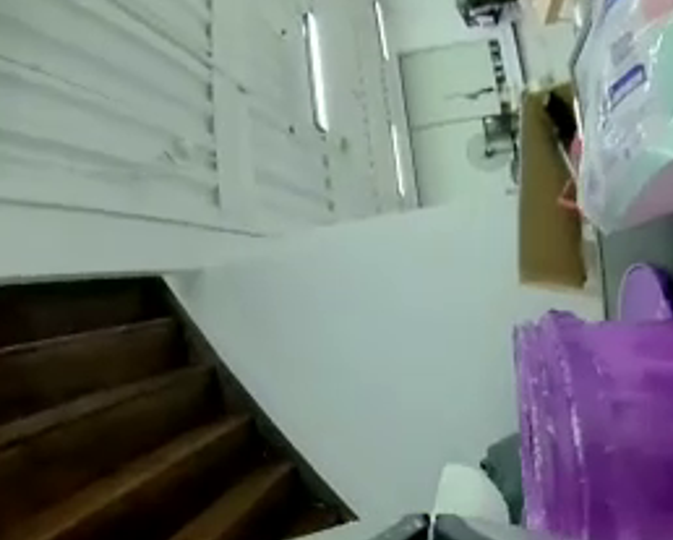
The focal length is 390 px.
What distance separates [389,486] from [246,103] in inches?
105.07

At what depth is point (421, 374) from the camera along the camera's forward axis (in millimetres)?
1536

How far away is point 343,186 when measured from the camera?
13.904 feet

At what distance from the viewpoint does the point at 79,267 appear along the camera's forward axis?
137.6cm

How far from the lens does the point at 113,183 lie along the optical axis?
1.855m

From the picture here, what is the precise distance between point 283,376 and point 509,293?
1032 mm

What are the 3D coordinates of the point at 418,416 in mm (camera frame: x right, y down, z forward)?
(321, 597, 1513)

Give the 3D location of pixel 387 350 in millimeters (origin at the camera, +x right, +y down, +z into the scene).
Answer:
(203, 332, 1595)

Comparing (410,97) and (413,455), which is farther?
(410,97)

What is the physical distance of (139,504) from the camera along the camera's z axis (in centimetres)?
106.1

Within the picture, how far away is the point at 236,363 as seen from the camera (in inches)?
69.89

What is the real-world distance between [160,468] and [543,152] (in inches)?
59.41

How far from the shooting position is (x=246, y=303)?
1.816 meters

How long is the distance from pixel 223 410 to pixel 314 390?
17.58 inches

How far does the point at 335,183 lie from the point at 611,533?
417.4cm

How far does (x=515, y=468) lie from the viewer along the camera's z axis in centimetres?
94.3

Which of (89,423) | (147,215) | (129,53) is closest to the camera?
(89,423)

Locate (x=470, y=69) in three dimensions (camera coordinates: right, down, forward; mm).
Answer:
(1727, -2840, 5051)

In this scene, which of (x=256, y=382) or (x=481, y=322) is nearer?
(x=481, y=322)

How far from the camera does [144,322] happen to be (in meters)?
1.658

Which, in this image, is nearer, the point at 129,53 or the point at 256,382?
the point at 256,382

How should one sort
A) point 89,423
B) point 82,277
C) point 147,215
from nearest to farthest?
point 89,423, point 82,277, point 147,215

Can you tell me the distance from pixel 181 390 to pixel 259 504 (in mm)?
547
